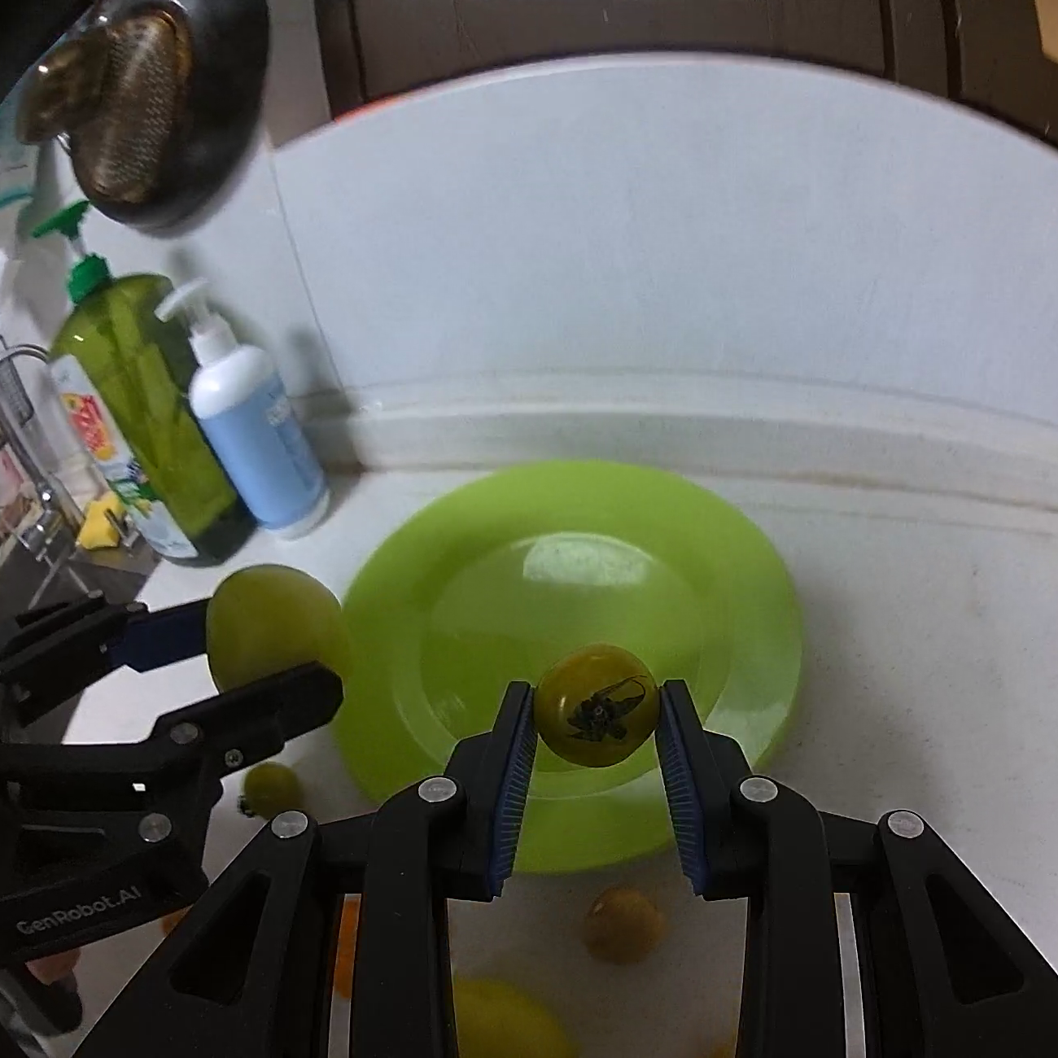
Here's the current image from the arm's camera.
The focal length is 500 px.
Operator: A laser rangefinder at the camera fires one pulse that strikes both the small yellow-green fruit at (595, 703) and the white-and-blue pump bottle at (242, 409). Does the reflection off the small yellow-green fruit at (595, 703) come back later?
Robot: No
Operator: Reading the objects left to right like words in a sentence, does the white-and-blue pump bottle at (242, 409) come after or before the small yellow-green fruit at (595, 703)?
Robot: Before
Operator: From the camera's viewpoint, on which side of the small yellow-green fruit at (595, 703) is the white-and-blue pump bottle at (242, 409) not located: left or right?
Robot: Right
